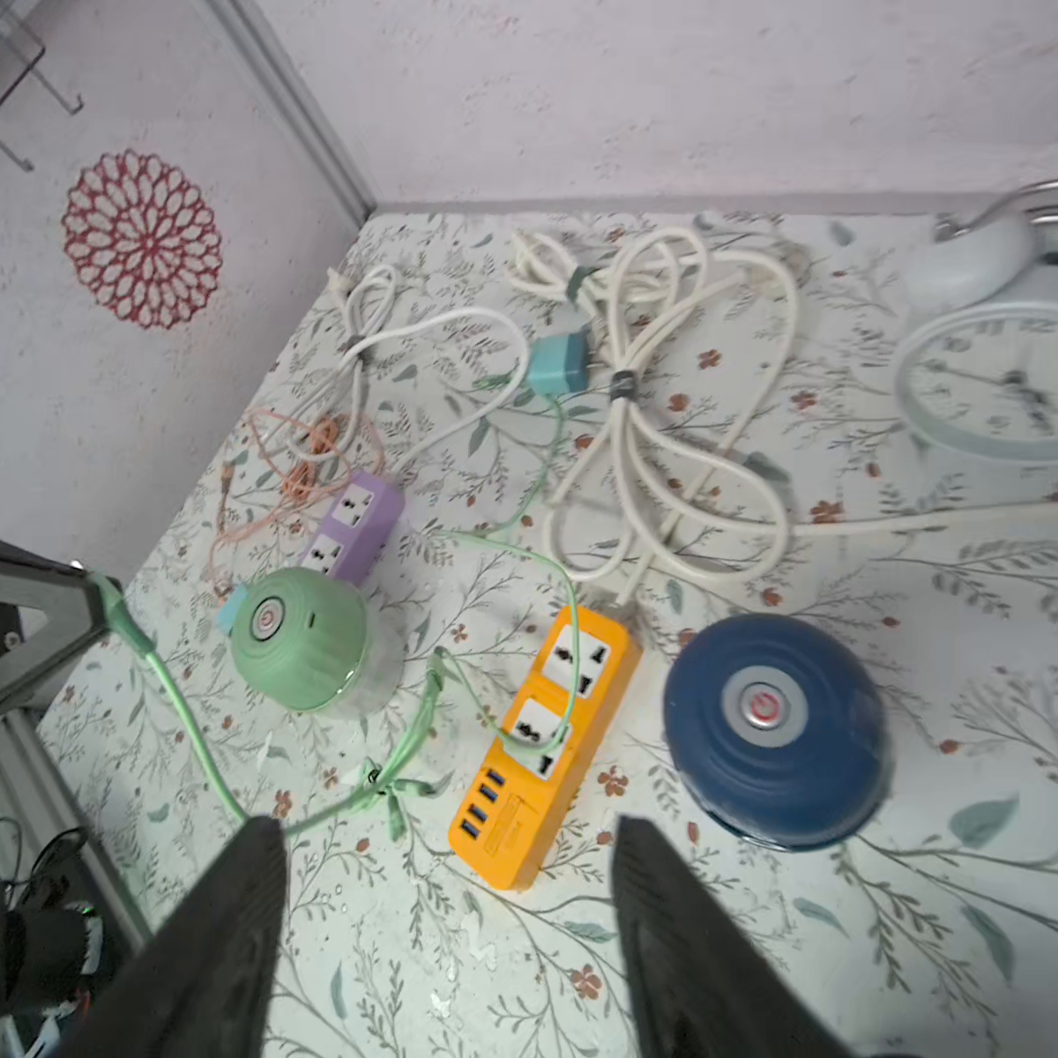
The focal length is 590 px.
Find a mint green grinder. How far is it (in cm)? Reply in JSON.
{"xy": [316, 651], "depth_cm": 38.0}
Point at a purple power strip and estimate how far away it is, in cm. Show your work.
Pixel: (363, 516)
Opposite edges: (326, 514), (383, 545)
Apparent span = √((383 − 326)² + (545 − 514)²) = 65 px
True span ≈ 5.7 cm
Depth = focal length × true span ÷ apparent span = 590 × 5.7 ÷ 65 = 51.7 cm
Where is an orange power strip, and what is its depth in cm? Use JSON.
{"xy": [522, 791], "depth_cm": 34.9}
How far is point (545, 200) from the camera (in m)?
0.65
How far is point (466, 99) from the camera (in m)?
0.60
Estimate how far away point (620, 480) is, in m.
0.41
